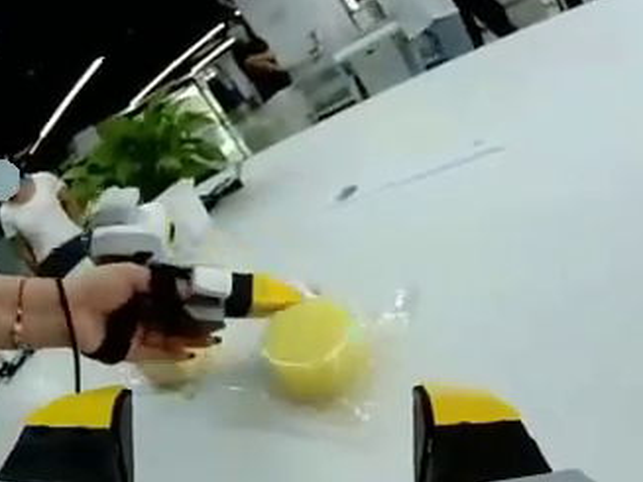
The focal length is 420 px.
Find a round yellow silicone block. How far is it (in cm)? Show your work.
Pixel: (315, 349)
Opposite edges: (277, 370), (361, 328)
Apparent size = √((361 − 277)² + (370 − 328)²) = 94 px
True size ≈ 7.1 cm
Distance from the camera = focal length × true size ÷ apparent size = 420 × 7.1 ÷ 94 = 31.7 cm
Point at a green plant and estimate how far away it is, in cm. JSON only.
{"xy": [148, 148], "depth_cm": 84.9}
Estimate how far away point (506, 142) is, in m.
0.44
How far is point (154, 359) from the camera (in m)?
0.34
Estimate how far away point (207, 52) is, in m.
5.17
